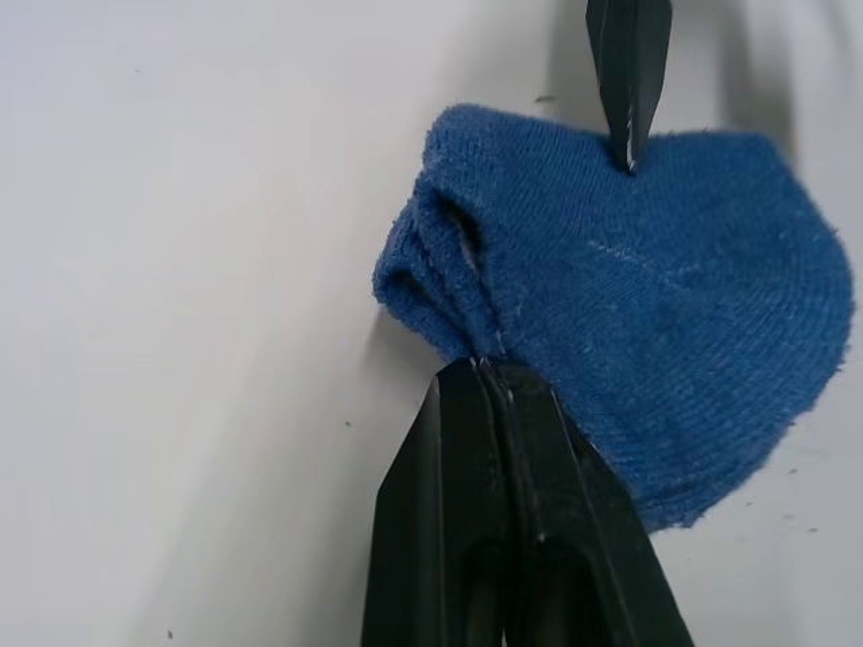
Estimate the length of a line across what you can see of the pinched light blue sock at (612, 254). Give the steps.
Real size ≈ 9.1 cm
Edges: (443, 113), (800, 412)
Size in the image = √((800 - 443)² + (412 - 113)²) = 466 px
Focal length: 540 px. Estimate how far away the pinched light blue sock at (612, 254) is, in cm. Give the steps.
Depth = focal length · real size / size in the image = 540 · 9.1 / 466 = 10.5 cm
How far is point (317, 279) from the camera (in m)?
0.15
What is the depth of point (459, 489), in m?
0.06
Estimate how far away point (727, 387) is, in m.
0.09
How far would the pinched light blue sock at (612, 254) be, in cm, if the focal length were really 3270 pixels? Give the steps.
Depth = focal length · real size / size in the image = 3270 · 9.1 / 466 = 63.9 cm
